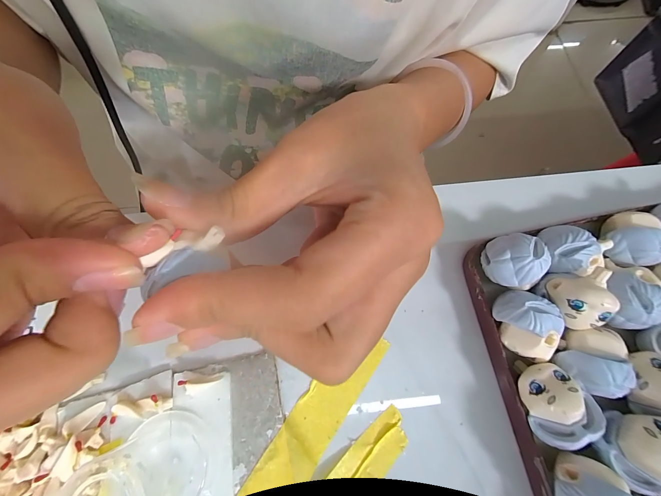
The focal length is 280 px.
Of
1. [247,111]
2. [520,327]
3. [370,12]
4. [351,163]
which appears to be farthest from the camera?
[247,111]

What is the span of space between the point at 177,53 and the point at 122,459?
21.8cm

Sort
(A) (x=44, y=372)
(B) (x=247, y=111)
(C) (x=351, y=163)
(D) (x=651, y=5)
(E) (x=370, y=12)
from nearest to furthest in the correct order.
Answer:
(A) (x=44, y=372) → (C) (x=351, y=163) → (E) (x=370, y=12) → (B) (x=247, y=111) → (D) (x=651, y=5)

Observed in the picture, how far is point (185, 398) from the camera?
0.116 metres

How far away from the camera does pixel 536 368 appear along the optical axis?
0.349ft

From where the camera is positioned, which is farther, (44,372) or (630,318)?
(630,318)

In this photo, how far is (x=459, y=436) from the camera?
11.6cm

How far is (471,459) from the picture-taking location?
0.113 meters

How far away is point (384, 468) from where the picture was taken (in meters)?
0.111

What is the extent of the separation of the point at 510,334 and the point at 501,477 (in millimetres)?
55

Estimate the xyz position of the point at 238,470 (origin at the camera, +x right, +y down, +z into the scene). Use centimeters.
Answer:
(-3.5, 8.5, 10.9)

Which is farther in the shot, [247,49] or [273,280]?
[247,49]

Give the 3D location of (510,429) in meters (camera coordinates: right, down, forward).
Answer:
(0.073, 0.074, 0.116)

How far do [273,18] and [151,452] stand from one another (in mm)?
215

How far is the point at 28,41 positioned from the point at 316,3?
185mm

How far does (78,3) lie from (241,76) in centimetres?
8.7

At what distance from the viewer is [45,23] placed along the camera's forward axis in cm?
16.9

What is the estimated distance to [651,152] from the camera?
438 millimetres

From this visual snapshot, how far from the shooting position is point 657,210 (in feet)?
0.427

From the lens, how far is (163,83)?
19.6 centimetres

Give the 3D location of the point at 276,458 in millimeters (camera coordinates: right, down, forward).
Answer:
(-21, 81, 110)

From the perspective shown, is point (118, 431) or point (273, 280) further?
point (118, 431)

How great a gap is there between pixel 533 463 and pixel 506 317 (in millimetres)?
54
